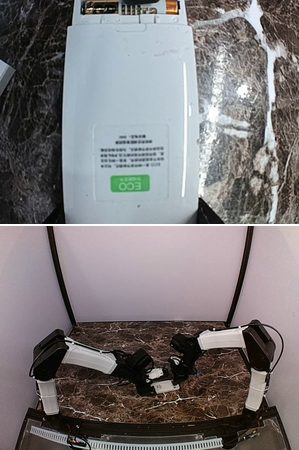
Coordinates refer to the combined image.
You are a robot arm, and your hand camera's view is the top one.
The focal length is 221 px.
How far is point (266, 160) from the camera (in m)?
0.102
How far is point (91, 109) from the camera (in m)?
0.084
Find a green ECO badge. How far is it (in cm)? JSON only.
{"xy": [130, 183], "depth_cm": 7.9}
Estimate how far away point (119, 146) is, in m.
0.081
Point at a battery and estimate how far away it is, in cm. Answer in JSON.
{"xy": [102, 5], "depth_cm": 9.3}
